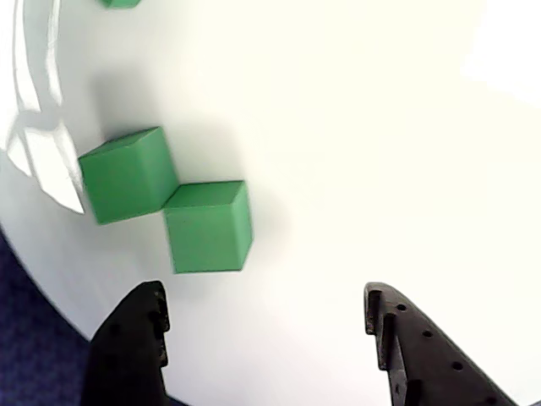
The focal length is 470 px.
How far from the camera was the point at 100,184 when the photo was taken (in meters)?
0.122

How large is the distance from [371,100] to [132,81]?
7.6 centimetres

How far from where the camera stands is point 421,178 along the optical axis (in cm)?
14.0

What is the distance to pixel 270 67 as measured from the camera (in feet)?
0.437

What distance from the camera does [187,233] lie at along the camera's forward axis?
0.125 m

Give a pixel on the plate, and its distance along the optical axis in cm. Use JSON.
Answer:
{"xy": [380, 127], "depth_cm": 13.7}

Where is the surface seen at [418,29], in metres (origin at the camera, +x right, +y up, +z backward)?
(0.034, 0.051, -0.127)

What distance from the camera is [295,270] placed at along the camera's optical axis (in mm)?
152

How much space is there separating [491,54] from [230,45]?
0.264 feet

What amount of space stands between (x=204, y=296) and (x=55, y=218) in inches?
2.53

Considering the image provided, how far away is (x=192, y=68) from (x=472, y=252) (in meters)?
0.109

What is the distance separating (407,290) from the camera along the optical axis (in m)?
0.152

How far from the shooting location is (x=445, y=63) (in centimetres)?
12.9

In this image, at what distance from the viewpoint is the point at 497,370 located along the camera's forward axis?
161mm

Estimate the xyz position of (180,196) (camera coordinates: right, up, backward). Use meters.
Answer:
(-0.037, 0.001, -0.134)
